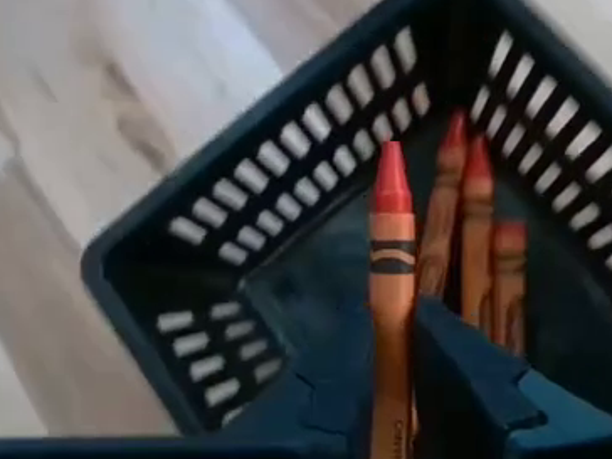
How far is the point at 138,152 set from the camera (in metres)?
0.190

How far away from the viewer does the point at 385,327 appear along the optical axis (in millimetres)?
101

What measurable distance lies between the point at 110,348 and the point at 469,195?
12.4 cm

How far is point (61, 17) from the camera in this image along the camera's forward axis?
0.205 meters

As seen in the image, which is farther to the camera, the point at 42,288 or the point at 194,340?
the point at 42,288

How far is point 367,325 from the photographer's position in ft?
0.295

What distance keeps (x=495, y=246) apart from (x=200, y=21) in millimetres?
125

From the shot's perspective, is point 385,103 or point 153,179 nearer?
point 385,103

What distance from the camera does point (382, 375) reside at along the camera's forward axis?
3.86 inches

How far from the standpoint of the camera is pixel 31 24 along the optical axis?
208 millimetres

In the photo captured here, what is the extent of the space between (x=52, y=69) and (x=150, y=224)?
110 millimetres

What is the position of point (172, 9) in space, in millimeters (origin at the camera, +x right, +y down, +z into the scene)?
(-46, -77, 194)

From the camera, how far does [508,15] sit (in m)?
0.112

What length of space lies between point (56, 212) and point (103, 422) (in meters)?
0.073

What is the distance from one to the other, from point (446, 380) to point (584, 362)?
0.090 metres

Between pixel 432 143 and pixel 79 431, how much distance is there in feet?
0.475

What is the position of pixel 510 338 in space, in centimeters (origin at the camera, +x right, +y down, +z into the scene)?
(5.6, 3.0, 14.5)

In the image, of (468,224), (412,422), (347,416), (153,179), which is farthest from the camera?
(153,179)

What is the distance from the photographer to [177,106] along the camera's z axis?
7.42 inches

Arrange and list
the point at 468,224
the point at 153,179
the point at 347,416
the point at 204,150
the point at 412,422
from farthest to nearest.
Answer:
the point at 153,179
the point at 468,224
the point at 204,150
the point at 412,422
the point at 347,416

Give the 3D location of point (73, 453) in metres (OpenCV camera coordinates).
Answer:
(-0.015, 0.014, 0.036)

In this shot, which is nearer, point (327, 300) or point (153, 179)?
point (327, 300)

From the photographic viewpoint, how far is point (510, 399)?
0.064 metres
